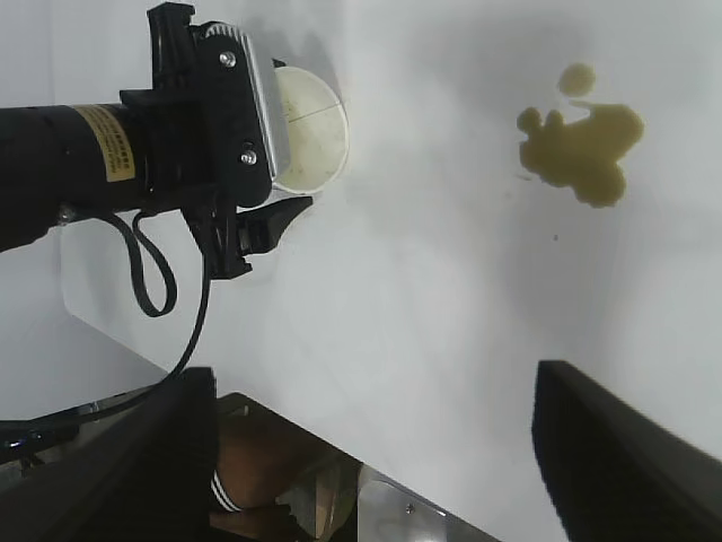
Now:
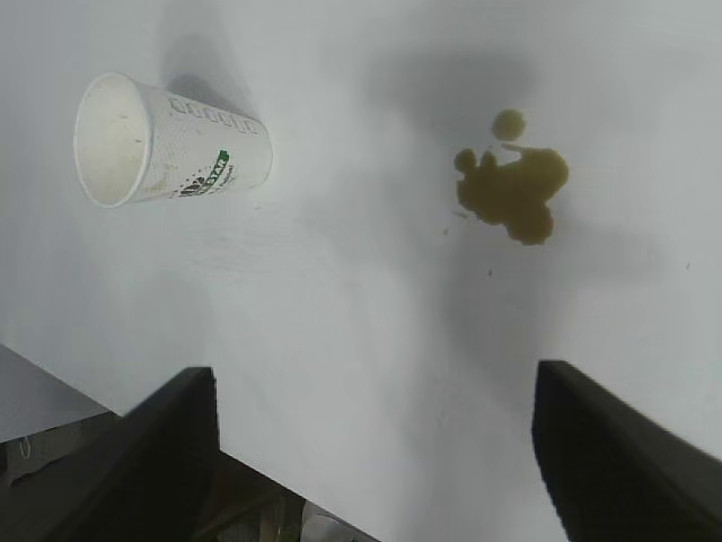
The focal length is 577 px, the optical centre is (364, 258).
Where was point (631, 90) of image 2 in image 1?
out of view
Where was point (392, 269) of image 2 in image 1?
[451, 236]
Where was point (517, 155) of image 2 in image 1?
[586, 112]
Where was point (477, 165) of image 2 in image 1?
[542, 124]
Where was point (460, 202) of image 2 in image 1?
[524, 165]
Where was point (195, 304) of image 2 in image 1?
[256, 274]
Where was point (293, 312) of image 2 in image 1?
[352, 281]
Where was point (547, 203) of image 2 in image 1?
[619, 163]
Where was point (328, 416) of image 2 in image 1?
[389, 383]
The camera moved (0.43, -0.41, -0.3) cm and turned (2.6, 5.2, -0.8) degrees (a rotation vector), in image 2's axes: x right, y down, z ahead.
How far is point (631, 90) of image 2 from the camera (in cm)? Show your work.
Match in image 1: out of view, so can't triangulate
Depth by eye ≈ 29.3 cm
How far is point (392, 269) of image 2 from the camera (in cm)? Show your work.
Match in image 1: (451, 236)
Lens distortion: small
Corrected for the turn = (451, 236) rotated by (-2.6, -5.2, 0.8) degrees = (398, 263)
Disparity in x = 398 - 392 = 6 px, too small to triangulate
Depth by eye ≈ 37.5 cm
